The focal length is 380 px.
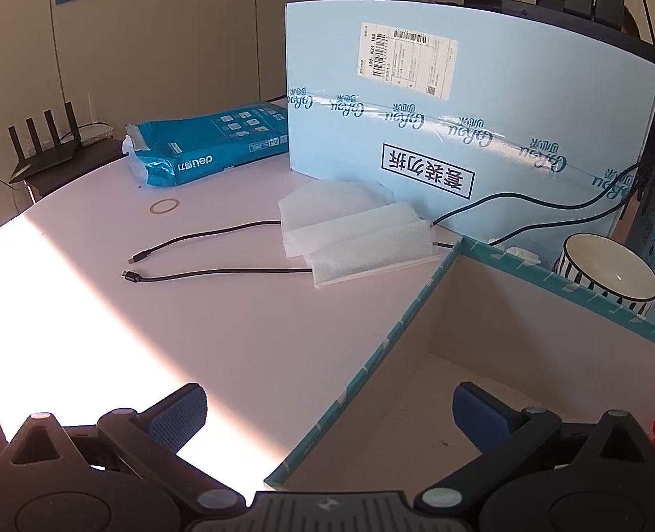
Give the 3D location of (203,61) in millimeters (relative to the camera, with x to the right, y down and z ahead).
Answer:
(-653, -1103, 1759)

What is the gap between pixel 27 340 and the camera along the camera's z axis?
30.6 centimetres

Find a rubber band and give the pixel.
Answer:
[164, 206]

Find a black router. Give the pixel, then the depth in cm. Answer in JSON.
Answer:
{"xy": [49, 158], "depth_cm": 108.6}

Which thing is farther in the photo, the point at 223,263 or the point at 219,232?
the point at 219,232

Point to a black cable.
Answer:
[210, 272]

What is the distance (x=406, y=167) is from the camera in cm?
46.9

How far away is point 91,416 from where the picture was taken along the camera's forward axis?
24.8cm

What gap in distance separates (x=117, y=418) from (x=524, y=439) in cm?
10.0

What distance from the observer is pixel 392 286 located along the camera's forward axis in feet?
1.24

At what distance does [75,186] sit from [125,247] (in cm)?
31.0

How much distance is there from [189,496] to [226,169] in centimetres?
61.3

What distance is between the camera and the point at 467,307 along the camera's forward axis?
0.26 metres

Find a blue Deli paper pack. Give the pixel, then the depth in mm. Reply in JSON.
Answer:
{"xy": [208, 144], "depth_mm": 599}

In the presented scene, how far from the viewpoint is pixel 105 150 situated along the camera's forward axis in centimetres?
116.2

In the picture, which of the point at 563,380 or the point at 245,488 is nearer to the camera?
the point at 245,488

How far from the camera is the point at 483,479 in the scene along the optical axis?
0.06 metres

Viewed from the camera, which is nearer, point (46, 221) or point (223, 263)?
point (223, 263)

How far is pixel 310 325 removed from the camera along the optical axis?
0.34 meters

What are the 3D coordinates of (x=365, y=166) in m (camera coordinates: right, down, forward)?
(0.052, -0.138, 0.512)

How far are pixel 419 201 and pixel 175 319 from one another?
1.068ft
